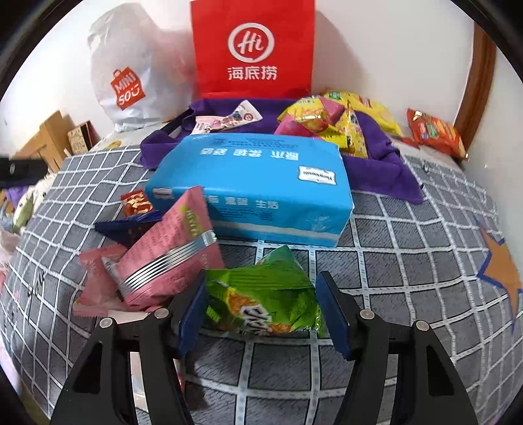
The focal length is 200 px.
Q: How wide does the blue tissue pack @ (255, 183) measure? [centimeters] Use a full sentence.
A: The width of the blue tissue pack @ (255, 183) is 9.2 centimetres.
Q: I'd like the distance from the camera to the green snack packet @ (261, 301). [centimeters] Use a full sentence.
A: The green snack packet @ (261, 301) has a depth from the camera of 9.3 centimetres.
Q: Along the viewing direction, how far away is the dark blue packet @ (131, 229)? [centimeters] Use a full sentence.
A: The dark blue packet @ (131, 229) is at a depth of 11.5 centimetres.
Q: Between the purple towel @ (386, 170) and the red paper bag @ (252, 49), what's closest to the camera? Use a full sentence.
A: Between the purple towel @ (386, 170) and the red paper bag @ (252, 49), the lens is nearest to the purple towel.
Q: distance from camera to the blue tissue pack @ (255, 183)? [centimeters] Use a full sentence.
A: Along the camera's viewing axis, the blue tissue pack @ (255, 183) is 12.9 centimetres out.
